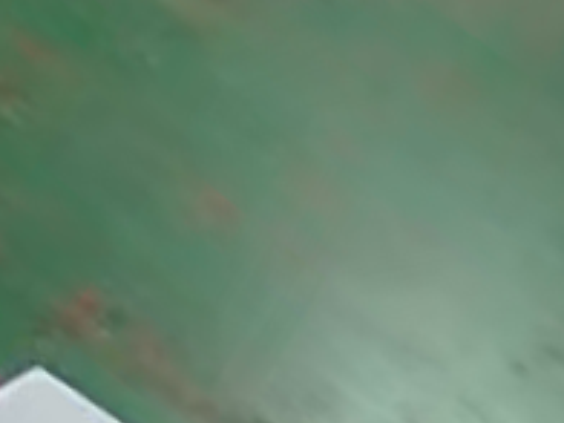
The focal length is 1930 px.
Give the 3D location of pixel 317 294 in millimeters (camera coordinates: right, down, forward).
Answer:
(18, 41, 942)

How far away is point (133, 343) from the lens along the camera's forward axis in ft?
3.111

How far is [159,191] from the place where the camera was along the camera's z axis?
1.009 meters

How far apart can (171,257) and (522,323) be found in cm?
18.2

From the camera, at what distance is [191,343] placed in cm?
94.1

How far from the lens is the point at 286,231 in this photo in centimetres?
97.6

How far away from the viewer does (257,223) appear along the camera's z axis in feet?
3.230

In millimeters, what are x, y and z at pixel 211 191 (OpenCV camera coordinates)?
(-37, -11, 1007)

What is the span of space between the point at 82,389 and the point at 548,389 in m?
0.225

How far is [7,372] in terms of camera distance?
3.128 ft

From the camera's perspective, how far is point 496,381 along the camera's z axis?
2.962 ft

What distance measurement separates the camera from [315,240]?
969 mm

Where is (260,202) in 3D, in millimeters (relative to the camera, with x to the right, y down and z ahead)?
(-11, -5, 997)

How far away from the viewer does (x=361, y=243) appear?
96.3 cm
